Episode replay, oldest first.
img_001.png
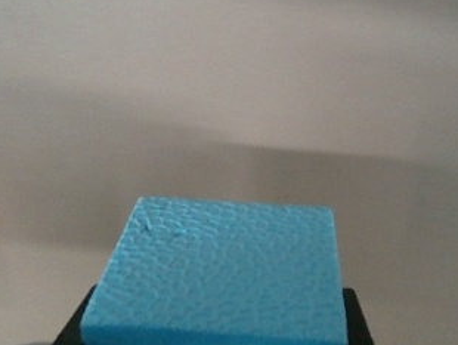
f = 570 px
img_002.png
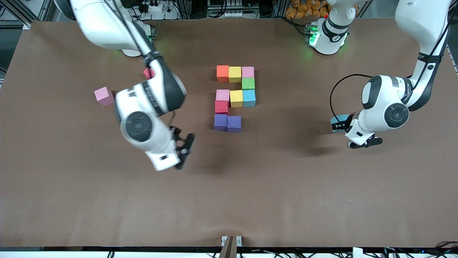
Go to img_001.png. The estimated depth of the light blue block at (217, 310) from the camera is 13.3 centimetres.
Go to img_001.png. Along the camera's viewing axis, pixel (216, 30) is 21.2 centimetres out.
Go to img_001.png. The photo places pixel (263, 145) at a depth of 23.3 centimetres.
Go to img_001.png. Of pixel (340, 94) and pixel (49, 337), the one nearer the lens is pixel (340, 94).
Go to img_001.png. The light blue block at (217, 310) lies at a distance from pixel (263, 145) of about 11.0 centimetres.
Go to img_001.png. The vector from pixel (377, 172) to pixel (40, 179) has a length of 14.3 centimetres.
